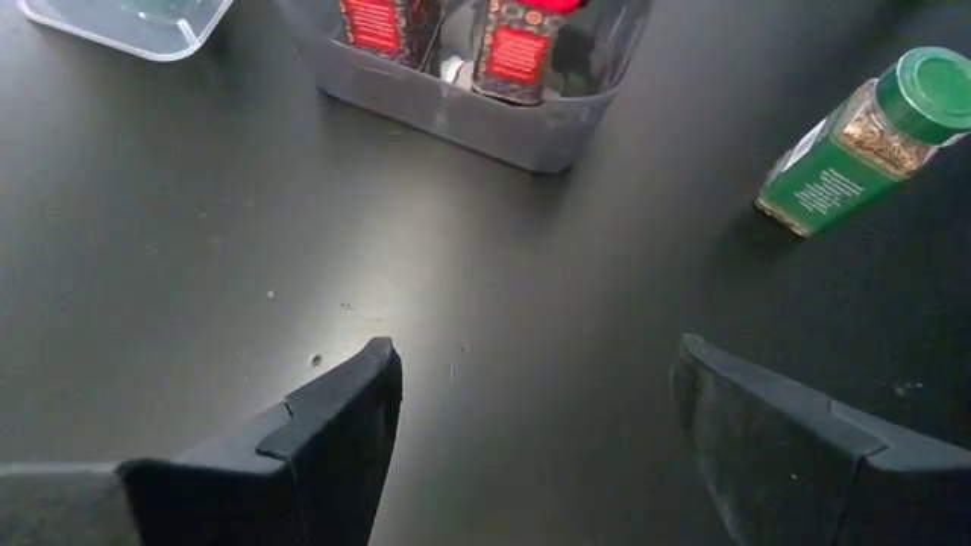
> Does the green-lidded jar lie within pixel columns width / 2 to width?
yes
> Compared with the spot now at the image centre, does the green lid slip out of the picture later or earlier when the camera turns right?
later
